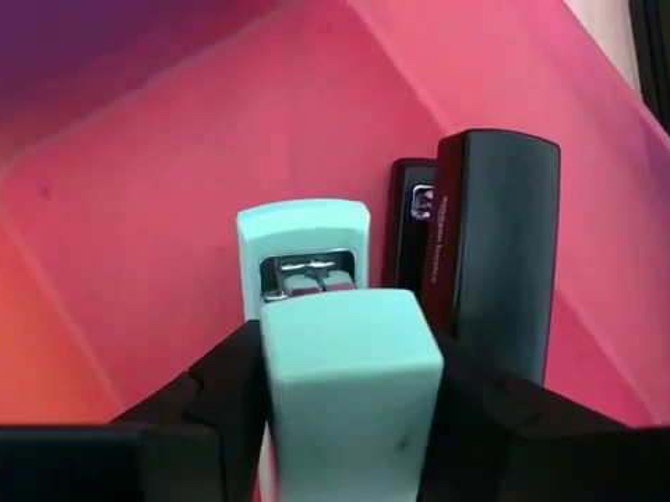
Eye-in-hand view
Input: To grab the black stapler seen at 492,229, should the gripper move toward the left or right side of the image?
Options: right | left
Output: right
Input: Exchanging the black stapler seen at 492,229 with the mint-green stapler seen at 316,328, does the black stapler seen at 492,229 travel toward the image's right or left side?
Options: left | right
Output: left
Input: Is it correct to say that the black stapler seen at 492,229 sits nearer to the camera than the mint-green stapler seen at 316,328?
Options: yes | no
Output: no
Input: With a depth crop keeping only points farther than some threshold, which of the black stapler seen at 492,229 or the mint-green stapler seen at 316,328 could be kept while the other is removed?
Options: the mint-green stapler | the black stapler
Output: the black stapler
